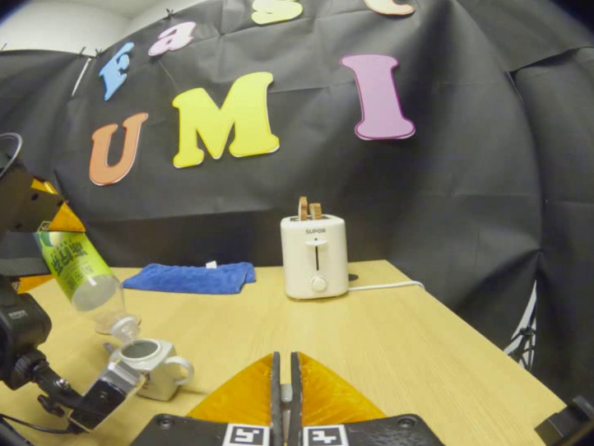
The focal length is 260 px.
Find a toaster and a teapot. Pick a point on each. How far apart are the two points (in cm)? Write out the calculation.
Toaster: pixel (315, 254), depth ≈ 47.0 cm
Teapot: pixel (153, 364), depth ≈ 18.8 cm
Difference across the image ≈ 19.6 cm
Depth difference = 47.0 - 18.8 = 28.2 cm
Straight-line distance = √(difference across the image² + depth difference²) = √(19.6² + 28.2²) = 34.3 cm
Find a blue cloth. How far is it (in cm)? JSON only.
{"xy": [190, 276], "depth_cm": 62.7}
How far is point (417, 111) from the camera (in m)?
0.54
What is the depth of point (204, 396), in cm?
21.4
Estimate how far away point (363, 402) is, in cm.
8.4
